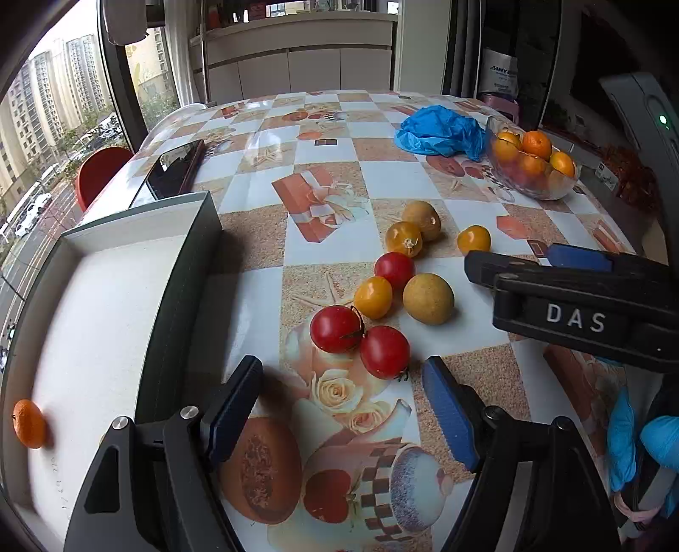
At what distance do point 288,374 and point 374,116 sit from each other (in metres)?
0.382

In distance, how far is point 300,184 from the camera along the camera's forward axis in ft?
0.702

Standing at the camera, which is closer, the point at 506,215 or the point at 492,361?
the point at 492,361

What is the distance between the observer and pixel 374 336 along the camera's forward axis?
0.372ft

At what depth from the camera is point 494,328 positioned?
0.439 feet

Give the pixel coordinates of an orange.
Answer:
(29, 423)

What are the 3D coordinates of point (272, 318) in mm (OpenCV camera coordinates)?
(-39, 15, 140)

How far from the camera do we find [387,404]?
0.114 meters

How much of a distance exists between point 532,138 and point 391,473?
1.127 ft

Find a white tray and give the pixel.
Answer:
(98, 323)

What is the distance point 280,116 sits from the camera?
34.5 centimetres

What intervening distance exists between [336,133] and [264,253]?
21.5 cm

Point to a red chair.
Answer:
(100, 170)

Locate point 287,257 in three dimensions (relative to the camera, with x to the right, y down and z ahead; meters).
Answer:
(-0.035, -0.021, 0.164)

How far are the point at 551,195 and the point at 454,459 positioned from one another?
27.0 cm

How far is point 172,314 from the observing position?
11.1 centimetres

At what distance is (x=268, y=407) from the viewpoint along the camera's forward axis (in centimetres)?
11.2

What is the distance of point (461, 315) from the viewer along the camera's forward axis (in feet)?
0.458

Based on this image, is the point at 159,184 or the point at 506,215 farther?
the point at 159,184

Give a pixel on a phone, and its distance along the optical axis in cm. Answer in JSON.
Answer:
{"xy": [172, 172], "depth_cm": 23.9}

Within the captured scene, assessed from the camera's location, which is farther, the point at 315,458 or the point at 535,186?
the point at 535,186
